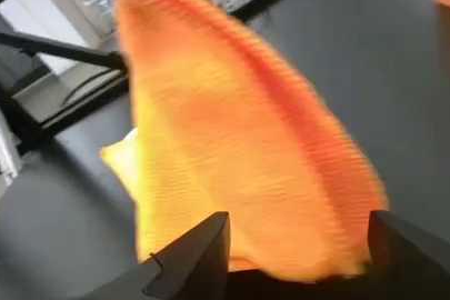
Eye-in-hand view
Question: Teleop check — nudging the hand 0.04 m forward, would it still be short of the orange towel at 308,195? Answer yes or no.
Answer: No.

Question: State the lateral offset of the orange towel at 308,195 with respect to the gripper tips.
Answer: 0.005 m to the right.

